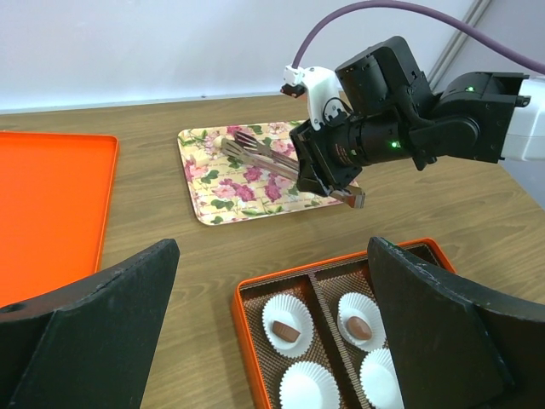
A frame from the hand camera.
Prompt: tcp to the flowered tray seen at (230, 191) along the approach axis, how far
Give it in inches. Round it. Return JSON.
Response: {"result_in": 12}

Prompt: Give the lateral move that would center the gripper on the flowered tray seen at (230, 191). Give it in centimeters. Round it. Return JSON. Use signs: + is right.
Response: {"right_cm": -7}

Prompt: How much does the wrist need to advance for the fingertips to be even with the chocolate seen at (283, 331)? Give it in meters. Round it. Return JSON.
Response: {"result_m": 0.07}

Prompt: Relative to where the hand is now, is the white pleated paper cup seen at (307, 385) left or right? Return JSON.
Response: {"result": "right"}

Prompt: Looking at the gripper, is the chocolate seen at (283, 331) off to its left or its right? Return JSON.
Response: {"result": "right"}

